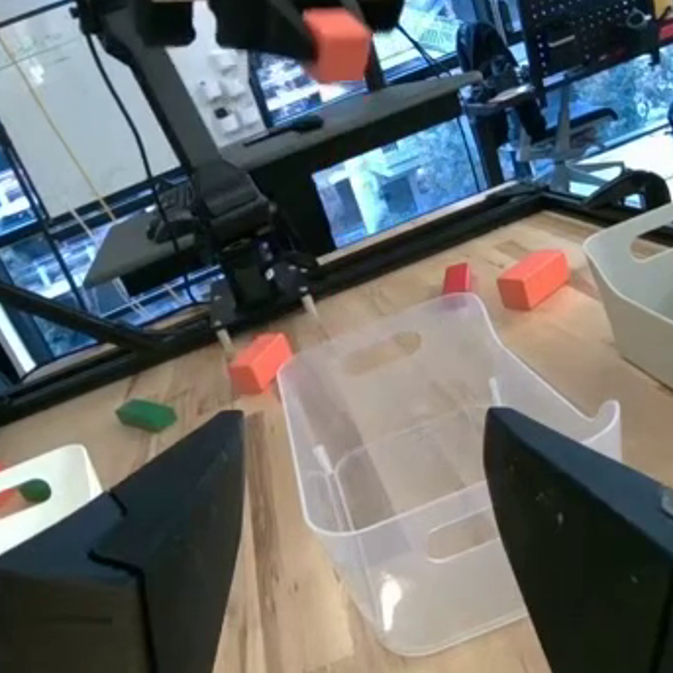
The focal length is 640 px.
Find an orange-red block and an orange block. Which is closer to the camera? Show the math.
Orange-red block: pixel (342, 36), depth ~ 33.1 cm
Orange block: pixel (528, 283), depth ~ 54.0 cm
Comparison: 33.1 < 54.0
Answer: orange-red block
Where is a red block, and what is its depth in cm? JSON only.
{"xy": [460, 277], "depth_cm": 63.3}
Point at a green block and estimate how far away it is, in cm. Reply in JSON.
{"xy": [146, 414], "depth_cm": 60.0}
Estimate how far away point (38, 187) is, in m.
3.346
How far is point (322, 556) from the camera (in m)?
0.363
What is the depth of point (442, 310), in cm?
43.6
